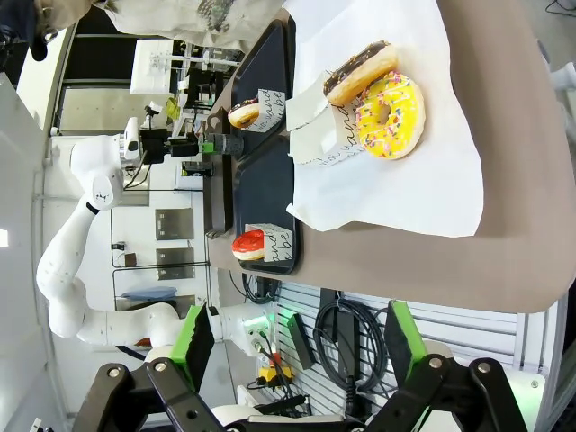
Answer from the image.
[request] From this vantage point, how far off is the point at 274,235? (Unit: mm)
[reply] 577
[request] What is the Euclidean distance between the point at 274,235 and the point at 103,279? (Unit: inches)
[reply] 145.7
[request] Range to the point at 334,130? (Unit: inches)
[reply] 14.9
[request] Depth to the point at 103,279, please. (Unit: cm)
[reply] 346.5
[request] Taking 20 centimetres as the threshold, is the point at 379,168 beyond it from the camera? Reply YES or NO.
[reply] YES.
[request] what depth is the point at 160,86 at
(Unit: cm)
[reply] 286.8
